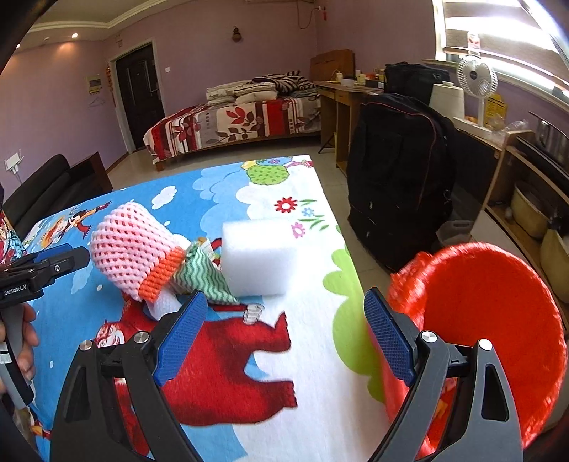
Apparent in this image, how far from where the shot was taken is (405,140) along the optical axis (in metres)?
0.62

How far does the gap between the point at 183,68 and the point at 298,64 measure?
186.0 cm

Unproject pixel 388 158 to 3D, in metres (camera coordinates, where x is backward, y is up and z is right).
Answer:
(-0.713, 0.283, 0.376)

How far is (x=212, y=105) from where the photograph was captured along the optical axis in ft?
8.03

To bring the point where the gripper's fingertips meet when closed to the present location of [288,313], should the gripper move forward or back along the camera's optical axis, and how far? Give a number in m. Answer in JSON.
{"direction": "forward", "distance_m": 0.076}

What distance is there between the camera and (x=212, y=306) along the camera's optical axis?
8.40 inches

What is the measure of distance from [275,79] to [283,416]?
293.0 centimetres

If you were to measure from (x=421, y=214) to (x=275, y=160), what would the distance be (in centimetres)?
56.7

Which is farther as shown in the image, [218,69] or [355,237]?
[218,69]

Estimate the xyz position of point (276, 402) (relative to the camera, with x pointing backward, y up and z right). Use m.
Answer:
(-0.140, -0.136, -0.008)

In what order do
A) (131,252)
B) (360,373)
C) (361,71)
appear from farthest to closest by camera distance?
(361,71), (131,252), (360,373)

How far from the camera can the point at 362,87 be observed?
116.0 cm

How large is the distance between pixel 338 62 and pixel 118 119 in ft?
12.30

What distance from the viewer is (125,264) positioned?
17.7cm

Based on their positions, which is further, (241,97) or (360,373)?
(241,97)

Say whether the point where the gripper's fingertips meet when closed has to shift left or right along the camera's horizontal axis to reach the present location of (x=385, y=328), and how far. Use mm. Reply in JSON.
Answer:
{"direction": "right", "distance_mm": 42}

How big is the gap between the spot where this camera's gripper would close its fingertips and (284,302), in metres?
0.09

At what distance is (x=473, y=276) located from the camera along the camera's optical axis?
0.20 m

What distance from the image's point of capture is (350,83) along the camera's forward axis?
48.47 inches

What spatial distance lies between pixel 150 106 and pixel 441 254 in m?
4.38

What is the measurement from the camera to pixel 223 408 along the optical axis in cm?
13.5

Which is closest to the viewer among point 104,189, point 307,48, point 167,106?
point 104,189

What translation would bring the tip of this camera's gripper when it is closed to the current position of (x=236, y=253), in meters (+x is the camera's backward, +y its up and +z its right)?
(-0.055, 0.021, -0.044)

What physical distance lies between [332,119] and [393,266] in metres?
1.62

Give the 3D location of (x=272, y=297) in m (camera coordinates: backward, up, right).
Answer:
(-0.220, -0.064, -0.015)

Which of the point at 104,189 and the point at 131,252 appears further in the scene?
the point at 104,189

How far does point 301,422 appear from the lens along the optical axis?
0.12 meters
